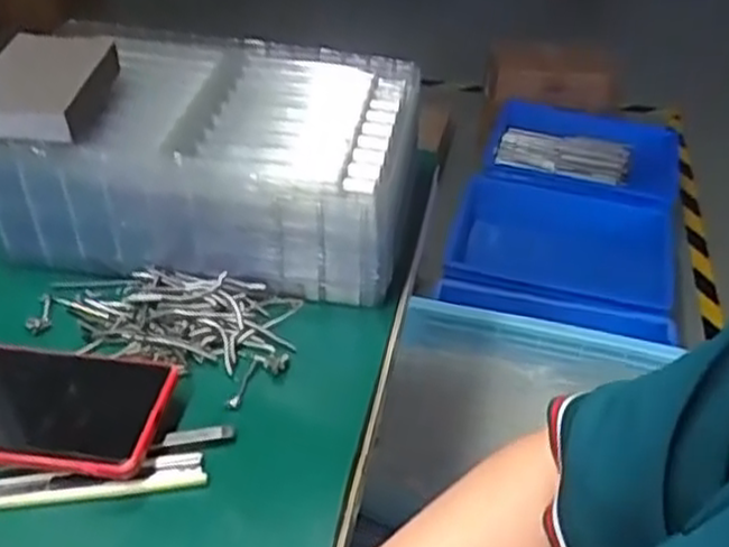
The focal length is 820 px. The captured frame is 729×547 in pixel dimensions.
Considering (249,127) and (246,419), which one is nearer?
(246,419)

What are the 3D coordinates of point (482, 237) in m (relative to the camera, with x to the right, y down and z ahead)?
(0.228, -0.070, 1.574)

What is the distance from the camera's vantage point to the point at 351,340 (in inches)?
21.28

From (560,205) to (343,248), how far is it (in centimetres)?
114.3

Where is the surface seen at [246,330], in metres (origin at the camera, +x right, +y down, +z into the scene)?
(-0.075, 0.036, 0.531)

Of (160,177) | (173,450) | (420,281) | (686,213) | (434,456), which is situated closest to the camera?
(173,450)

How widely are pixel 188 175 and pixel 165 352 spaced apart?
0.362 ft

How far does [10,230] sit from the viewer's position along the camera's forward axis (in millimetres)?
557

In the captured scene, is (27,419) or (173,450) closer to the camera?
(173,450)

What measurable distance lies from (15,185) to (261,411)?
215 mm

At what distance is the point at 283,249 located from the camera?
0.537 metres

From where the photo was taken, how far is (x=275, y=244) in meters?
0.537

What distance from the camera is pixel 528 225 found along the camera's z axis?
1588 millimetres

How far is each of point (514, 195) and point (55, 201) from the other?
1171mm

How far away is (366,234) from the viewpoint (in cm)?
51.8

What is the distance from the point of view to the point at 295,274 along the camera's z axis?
1.808 feet

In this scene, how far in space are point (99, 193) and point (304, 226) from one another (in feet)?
0.427

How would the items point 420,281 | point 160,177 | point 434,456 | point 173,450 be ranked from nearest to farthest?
point 173,450
point 160,177
point 434,456
point 420,281

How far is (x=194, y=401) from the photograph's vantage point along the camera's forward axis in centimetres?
49.2

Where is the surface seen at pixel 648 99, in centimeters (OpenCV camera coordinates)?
(73.4, -45.0, 208.2)

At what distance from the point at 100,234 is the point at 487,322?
0.507m

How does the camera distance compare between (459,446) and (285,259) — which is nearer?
(285,259)

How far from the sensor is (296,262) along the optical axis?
0.544m
